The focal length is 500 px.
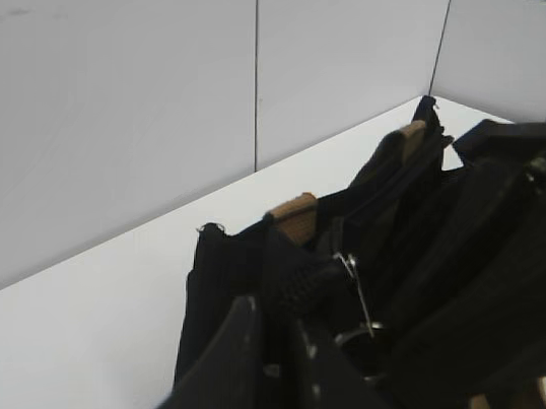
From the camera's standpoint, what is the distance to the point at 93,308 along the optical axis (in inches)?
16.87

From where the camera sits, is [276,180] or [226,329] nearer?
[226,329]

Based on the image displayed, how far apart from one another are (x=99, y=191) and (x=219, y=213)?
0.127 metres

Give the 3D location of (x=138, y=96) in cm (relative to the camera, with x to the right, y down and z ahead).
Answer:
(-12.6, -10.1, 46.5)

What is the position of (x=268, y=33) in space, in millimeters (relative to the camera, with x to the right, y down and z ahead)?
(-5, -186, 542)

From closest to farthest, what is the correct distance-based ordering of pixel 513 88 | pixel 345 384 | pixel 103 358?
pixel 345 384
pixel 103 358
pixel 513 88

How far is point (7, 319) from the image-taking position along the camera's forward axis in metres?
0.416

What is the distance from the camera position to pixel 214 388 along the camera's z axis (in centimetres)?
7.8

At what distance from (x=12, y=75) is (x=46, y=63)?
0.088 ft

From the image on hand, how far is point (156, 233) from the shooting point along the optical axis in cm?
51.0

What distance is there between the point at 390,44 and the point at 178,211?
39.2cm

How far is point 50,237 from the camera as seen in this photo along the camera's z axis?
46.7 cm

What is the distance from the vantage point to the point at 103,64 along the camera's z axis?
42.6 cm

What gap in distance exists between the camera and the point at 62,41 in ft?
1.294

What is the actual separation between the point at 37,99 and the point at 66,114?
28 mm

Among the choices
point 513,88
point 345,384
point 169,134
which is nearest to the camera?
point 345,384

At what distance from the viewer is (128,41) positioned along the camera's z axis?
0.432 m

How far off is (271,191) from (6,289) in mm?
285

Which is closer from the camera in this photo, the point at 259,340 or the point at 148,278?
the point at 259,340

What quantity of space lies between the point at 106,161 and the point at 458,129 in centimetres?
50.2

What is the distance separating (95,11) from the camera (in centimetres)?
40.2

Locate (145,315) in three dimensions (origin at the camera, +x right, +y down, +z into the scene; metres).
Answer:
(-0.108, 0.094, 0.423)

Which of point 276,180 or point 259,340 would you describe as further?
point 276,180
